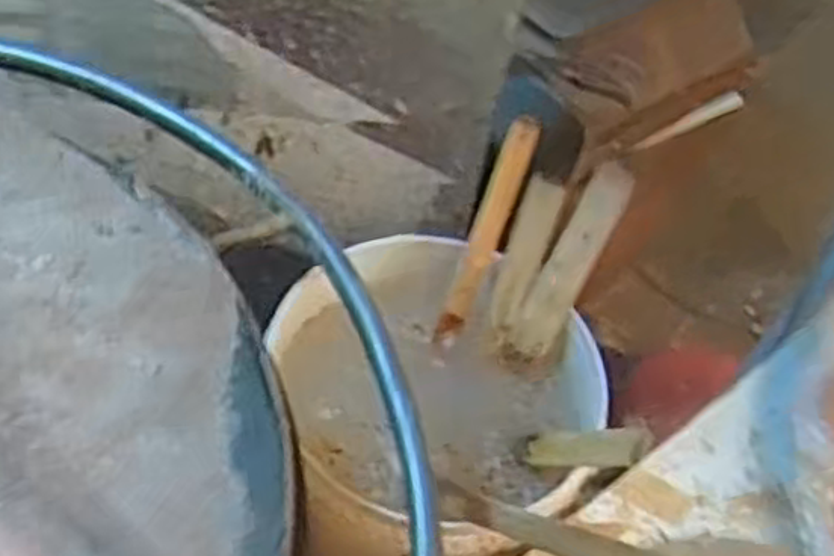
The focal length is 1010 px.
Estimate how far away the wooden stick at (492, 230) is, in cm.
88.2
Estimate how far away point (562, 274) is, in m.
0.842
